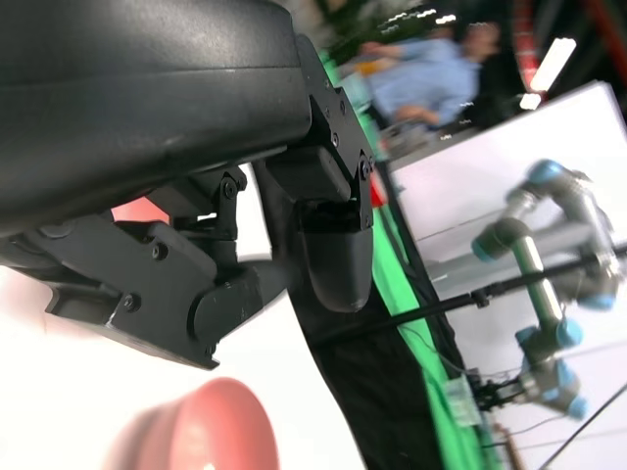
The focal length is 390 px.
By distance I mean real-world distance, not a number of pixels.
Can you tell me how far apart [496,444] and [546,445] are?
101.5 cm

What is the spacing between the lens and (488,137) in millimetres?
2052

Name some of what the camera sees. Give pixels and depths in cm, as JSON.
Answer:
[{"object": "blurred pink bowl", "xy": [201, 431], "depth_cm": 30.0}]

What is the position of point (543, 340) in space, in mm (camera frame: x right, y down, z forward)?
(705, 331, 1210)

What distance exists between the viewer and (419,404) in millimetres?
855

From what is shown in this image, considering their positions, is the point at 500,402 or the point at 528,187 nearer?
the point at 500,402

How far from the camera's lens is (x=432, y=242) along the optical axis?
2244 millimetres

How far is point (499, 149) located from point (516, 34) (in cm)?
274.9

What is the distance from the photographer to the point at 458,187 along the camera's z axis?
215.1cm

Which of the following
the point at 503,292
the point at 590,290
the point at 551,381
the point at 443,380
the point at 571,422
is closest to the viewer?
the point at 503,292

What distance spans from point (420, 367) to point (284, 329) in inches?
18.22

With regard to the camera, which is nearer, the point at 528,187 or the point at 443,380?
the point at 443,380

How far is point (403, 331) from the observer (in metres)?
0.890

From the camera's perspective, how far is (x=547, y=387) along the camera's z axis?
1.205 metres

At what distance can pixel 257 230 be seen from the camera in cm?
58.4

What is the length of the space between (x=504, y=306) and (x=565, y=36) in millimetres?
3192

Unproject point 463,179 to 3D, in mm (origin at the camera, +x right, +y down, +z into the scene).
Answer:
(798, -305, 2131)

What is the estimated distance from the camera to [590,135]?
1935mm
